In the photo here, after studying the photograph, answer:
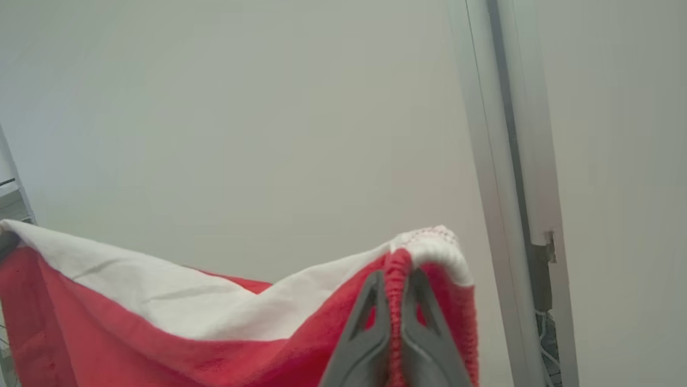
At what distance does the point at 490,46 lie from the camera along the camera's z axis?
34.9 centimetres

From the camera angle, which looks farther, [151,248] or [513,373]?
[151,248]

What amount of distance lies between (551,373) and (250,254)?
0.414 meters

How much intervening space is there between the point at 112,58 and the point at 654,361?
77.4cm

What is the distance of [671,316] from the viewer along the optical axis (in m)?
0.295

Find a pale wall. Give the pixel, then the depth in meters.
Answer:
[244, 94], 0.506 meters

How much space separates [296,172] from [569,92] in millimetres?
317

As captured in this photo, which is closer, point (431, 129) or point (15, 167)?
point (431, 129)

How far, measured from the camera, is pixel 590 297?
13.12 inches

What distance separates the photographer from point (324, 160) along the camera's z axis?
464 mm

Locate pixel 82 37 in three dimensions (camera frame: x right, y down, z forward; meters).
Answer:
(-0.388, -0.232, 0.612)

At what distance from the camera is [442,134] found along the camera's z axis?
1.253 feet

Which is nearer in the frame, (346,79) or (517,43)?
(517,43)

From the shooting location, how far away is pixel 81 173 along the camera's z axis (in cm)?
71.0

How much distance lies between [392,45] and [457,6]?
7.3 cm

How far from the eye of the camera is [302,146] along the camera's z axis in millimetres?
477

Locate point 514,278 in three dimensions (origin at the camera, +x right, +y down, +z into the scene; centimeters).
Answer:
(17.7, 8.8, 37.0)

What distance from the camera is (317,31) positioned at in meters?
0.436
